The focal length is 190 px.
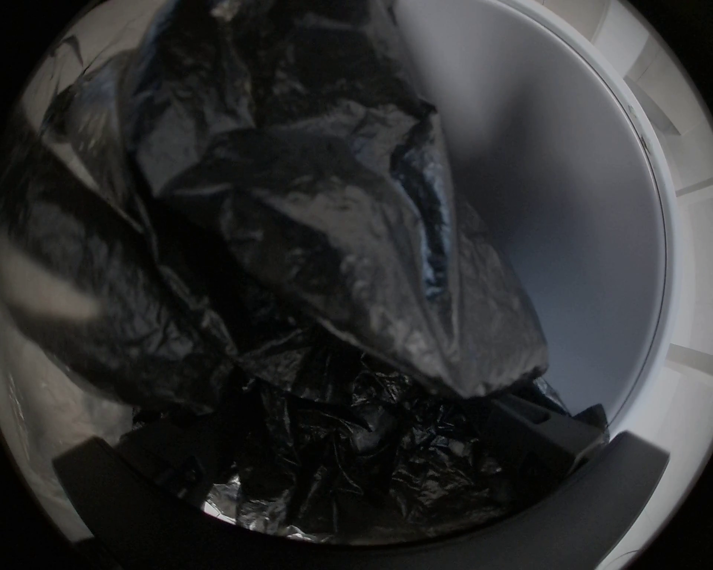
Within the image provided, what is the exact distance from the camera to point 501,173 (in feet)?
0.65

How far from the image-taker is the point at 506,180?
7.76 inches
